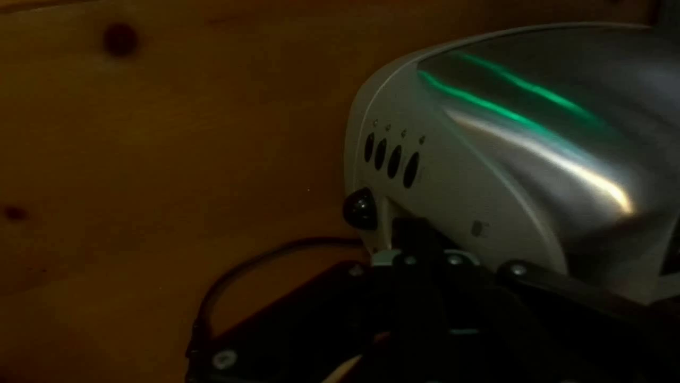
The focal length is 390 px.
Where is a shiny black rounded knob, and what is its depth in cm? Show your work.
Pixel: (361, 208)
Edge pixels: (353, 193), (366, 229)
Apparent size = sqrt((366 - 353)^2 + (229 - 193)^2) = 38 px
Real size ≈ 2.2 cm
Depth = focal length * real size / apparent size = 390 * 2.2 / 38 = 22.6 cm
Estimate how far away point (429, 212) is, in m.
0.168
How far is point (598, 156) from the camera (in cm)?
13.4
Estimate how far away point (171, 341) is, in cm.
29.7
